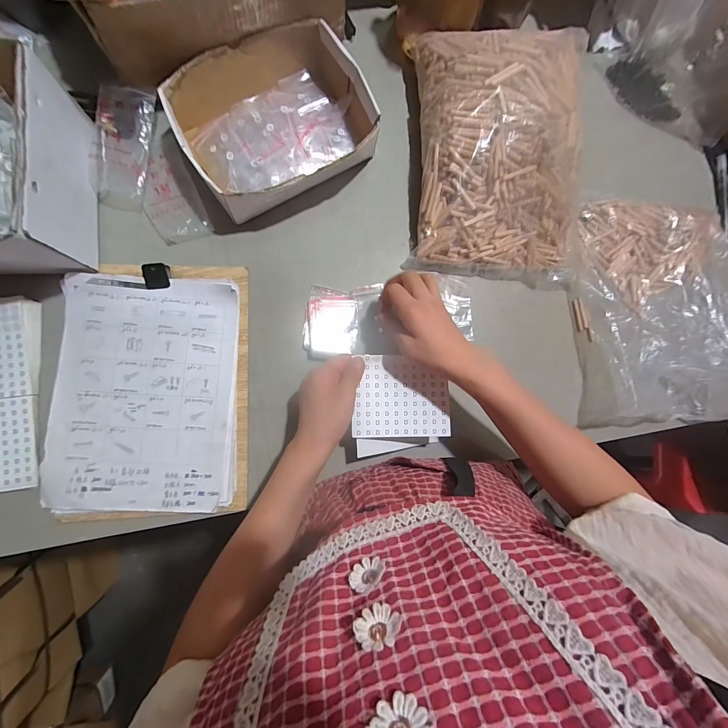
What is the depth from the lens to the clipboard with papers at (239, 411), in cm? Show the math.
Edge pixels: (137, 265), (137, 519)
Actual size across the line of sight ≈ 32.5 cm
Size in pixels = 519 - 265 = 254 px
Focal length ≈ 310 px
Distance from the camera = focal length · actual size / size in pixels = 310 · 32.5 / 254 = 39.7 cm
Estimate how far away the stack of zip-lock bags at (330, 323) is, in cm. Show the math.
Edge pixels: (328, 288), (328, 358)
Actual size across the line of sight ≈ 9.9 cm
Size in pixels = 358 - 288 = 70 px
Distance from the camera = focal length · actual size / size in pixels = 310 · 9.9 / 70 = 43.8 cm
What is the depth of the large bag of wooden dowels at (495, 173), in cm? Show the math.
Edge pixels: (498, 30), (492, 279)
Actual size across the line of sight ≈ 35.7 cm
Size in pixels = √((498 - 492)² + (279 - 30)²) = 249 px
Distance from the camera = focal length · actual size / size in pixels = 310 · 35.7 / 249 = 44.4 cm
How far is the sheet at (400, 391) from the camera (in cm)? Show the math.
Edge pixels: (355, 397), (449, 396)
Actual size across the line of sight ≈ 11.8 cm
Size in pixels = √((449 - 355)² + (397 - 396)²) = 94 px
Distance from the camera = focal length · actual size / size in pixels = 310 · 11.8 / 94 = 38.9 cm
